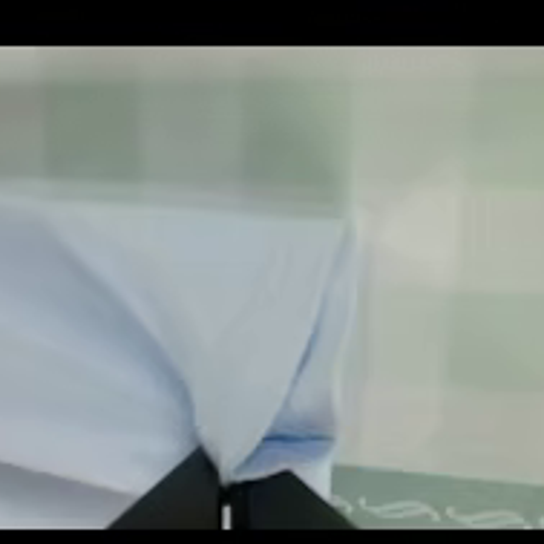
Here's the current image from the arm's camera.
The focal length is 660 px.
How far is the point at (424,257) from me, looking through this camera? I need it in centimeters. Format: JSON
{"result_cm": 26.1}
Say the depth of the point at (297,341). I need it in centimeters. Format: JSON
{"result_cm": 26.8}
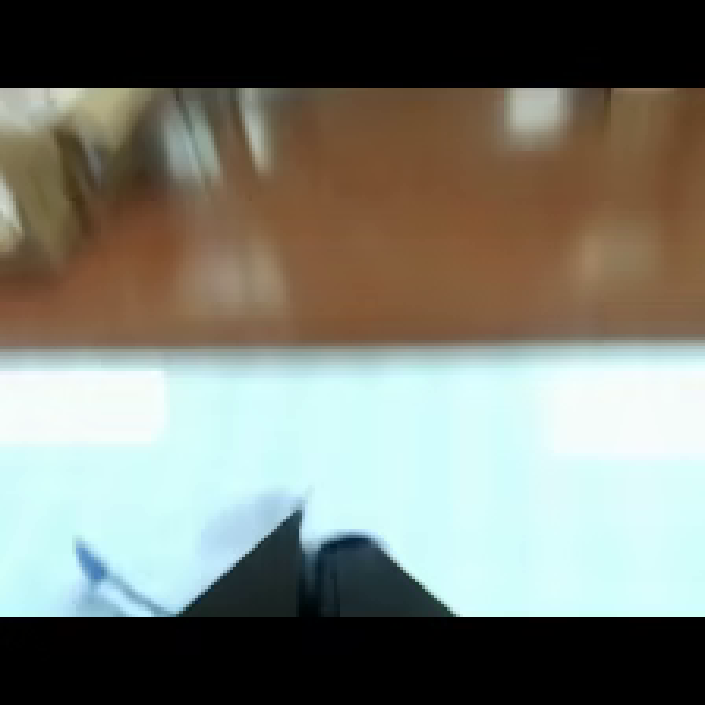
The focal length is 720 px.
How far is the point at (272,539) from me, looking through this camera? I need it in centimeters. Format: JSON
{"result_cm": 17.2}
Say the depth of the point at (382,580). I need it in centimeters. Format: JSON
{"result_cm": 14.7}
